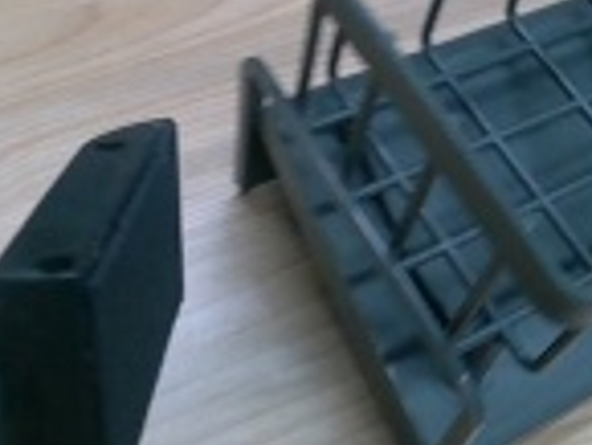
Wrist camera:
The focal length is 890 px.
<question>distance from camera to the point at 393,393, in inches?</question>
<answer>8.0</answer>
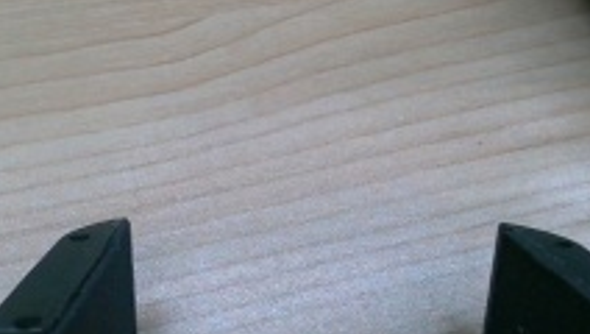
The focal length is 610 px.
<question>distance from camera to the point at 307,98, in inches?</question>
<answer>5.5</answer>
